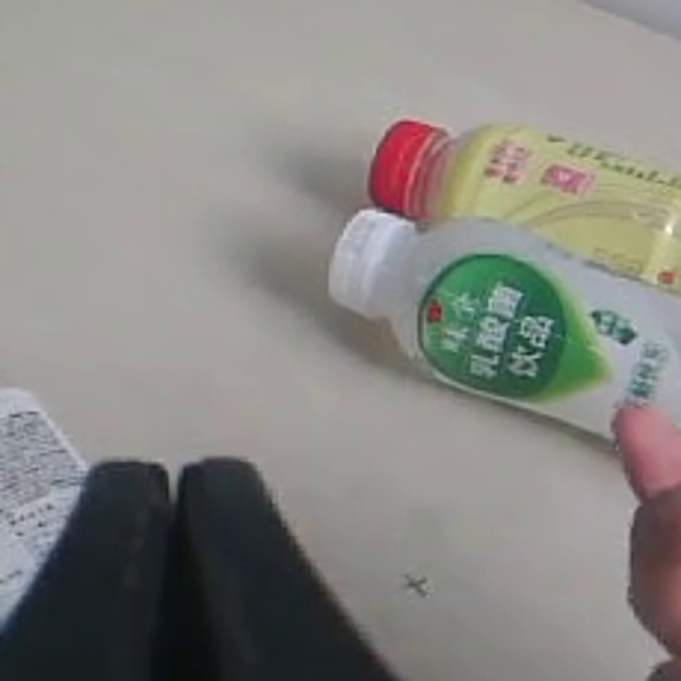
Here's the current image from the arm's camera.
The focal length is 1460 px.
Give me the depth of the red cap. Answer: I'd estimate 24.7 inches.
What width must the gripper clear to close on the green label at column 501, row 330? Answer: Roughly 2.4 inches.
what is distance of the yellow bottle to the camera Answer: I'd estimate 22.1 inches.
